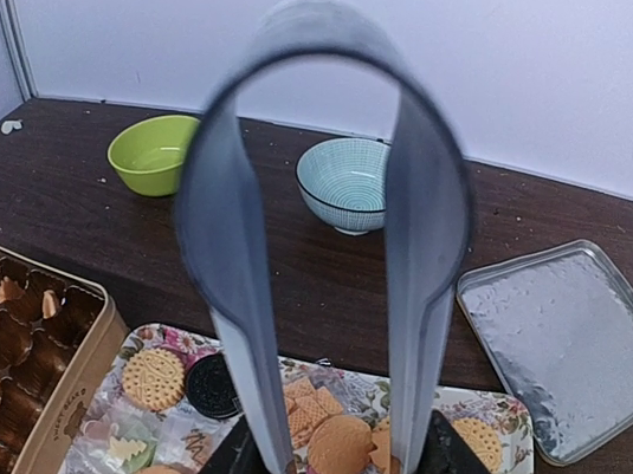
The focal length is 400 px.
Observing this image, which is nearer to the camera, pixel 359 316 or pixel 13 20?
pixel 359 316

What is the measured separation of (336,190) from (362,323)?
14.2 centimetres

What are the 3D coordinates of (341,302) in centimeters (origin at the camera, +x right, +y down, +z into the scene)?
(2.0, 5.3, 32.5)

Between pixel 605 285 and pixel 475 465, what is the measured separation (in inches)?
14.55

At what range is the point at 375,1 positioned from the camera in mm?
404

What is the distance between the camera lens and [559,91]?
1.331 feet

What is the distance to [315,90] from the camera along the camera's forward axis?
502 mm

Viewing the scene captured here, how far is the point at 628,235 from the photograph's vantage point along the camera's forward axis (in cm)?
38.7

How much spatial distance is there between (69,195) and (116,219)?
0.295 feet

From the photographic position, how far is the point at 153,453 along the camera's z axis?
21.7cm

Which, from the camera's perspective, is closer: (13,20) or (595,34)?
(595,34)

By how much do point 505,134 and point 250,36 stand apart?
357mm

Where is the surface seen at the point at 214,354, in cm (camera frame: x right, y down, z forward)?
(-7.2, 8.3, 27.1)

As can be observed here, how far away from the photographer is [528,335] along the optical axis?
0.969 ft

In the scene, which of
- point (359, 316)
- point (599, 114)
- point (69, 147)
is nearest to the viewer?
point (359, 316)

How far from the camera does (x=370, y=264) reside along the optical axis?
13.91 inches

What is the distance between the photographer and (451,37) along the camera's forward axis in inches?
16.02

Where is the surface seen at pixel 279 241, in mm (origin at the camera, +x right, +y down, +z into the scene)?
(-34, 4, 371)

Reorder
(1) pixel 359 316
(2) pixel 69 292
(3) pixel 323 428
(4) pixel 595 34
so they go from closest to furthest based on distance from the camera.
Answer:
1. (3) pixel 323 428
2. (2) pixel 69 292
3. (1) pixel 359 316
4. (4) pixel 595 34

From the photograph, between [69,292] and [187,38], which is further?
[187,38]

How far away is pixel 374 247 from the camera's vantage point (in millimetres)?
368

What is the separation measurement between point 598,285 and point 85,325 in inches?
18.09

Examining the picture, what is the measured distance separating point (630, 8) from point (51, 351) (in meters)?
0.646
